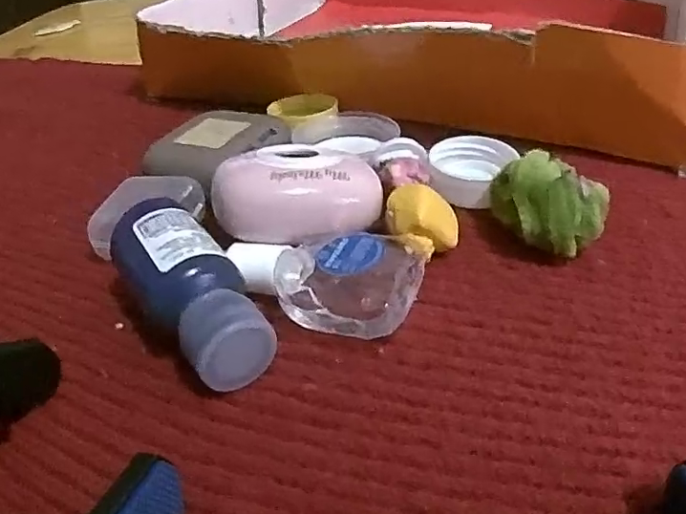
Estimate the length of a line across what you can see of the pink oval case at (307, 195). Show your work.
True size ≈ 5.1 cm
Endpoints: (210, 190), (383, 199)
Size in pixels = √((383 - 210)² + (199 - 190)²) = 173 px
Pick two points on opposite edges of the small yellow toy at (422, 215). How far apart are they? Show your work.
True size ≈ 2.2 cm
Endpoints: (387, 202), (458, 229)
Size in pixels = √((458 - 387)² + (229 - 202)²) = 76 px
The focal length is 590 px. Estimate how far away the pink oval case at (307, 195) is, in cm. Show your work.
Depth = focal length · true size / size in pixels = 590 · 5.1 / 173 = 17.4 cm
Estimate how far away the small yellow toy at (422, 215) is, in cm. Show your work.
Depth = focal length · true size / size in pixels = 590 · 2.2 / 76 = 17.1 cm
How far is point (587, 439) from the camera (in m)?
0.126
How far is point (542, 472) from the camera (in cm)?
11.9
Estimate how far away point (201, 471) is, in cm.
11.8
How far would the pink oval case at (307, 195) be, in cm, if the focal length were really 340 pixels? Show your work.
Depth = focal length · true size / size in pixels = 340 · 5.1 / 173 = 10.0 cm
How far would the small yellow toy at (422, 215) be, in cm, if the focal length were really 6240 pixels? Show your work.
Depth = focal length · true size / size in pixels = 6240 · 2.2 / 76 = 180.6 cm
